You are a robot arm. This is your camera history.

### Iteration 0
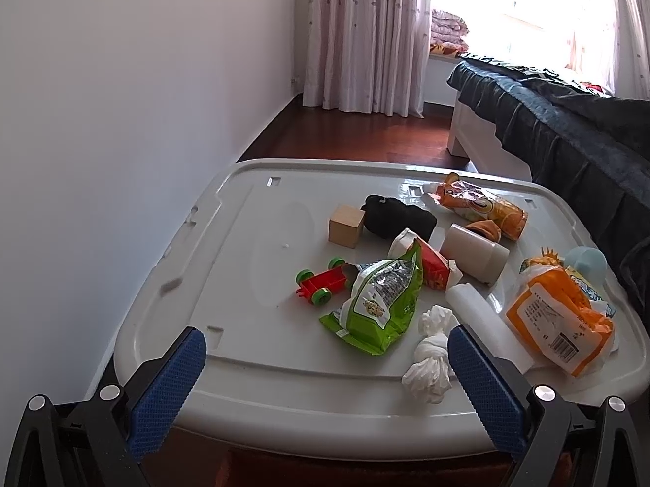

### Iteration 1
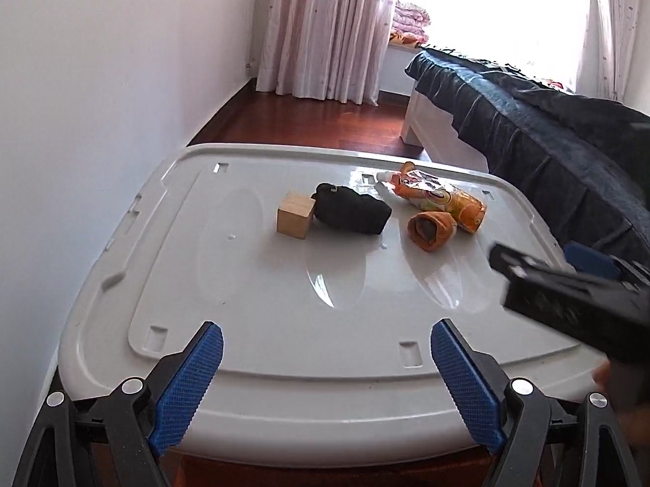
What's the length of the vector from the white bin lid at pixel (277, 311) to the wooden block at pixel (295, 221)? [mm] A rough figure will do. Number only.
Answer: 108
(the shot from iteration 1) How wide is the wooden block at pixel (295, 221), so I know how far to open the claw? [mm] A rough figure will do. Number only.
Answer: 40
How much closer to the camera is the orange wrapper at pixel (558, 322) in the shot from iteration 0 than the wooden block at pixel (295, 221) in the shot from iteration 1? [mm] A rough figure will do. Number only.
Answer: 117
